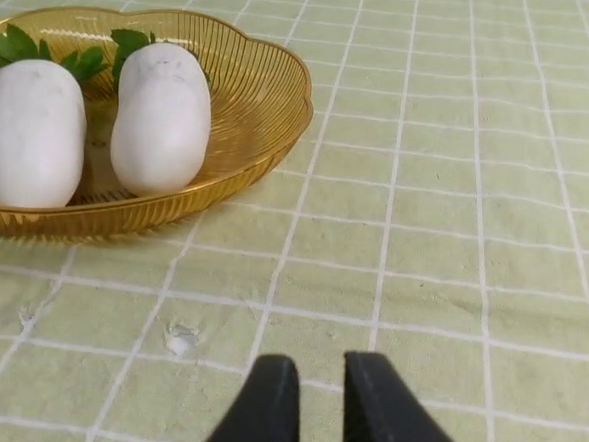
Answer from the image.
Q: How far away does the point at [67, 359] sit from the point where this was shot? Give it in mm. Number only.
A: 312
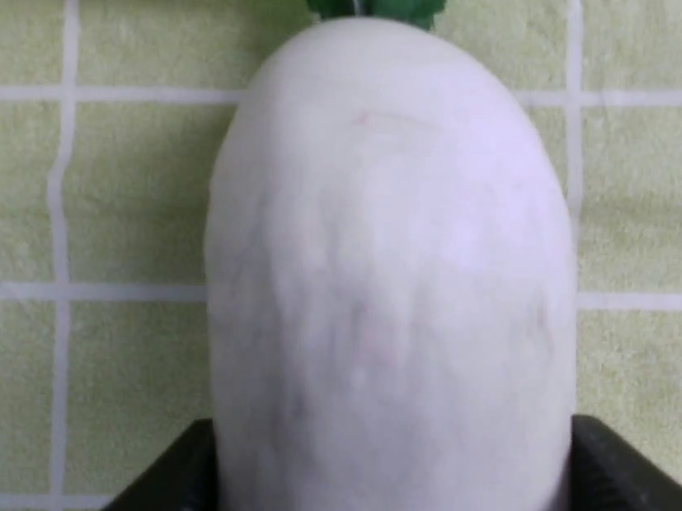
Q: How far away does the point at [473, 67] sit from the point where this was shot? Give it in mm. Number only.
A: 105
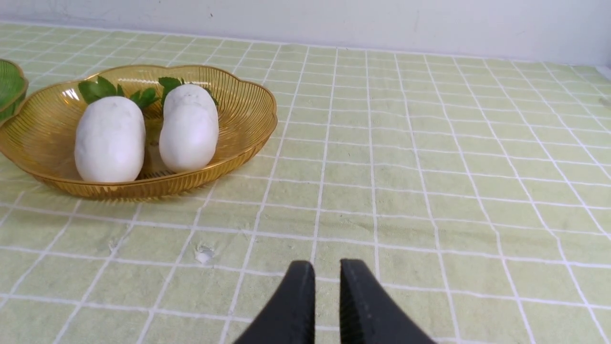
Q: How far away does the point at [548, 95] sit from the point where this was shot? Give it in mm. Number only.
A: 607
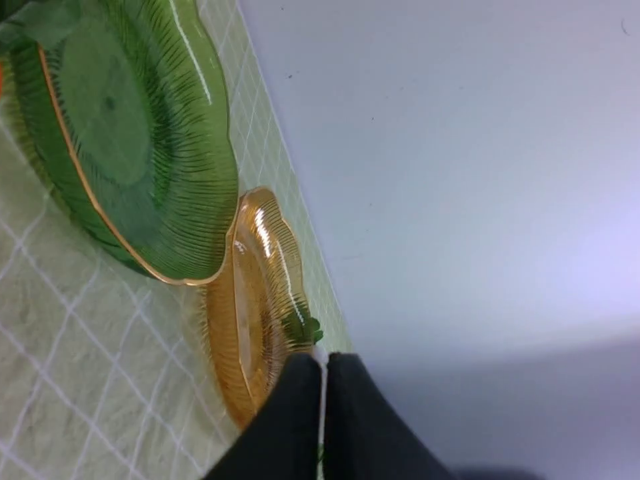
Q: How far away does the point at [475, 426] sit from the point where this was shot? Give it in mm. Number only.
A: 1368
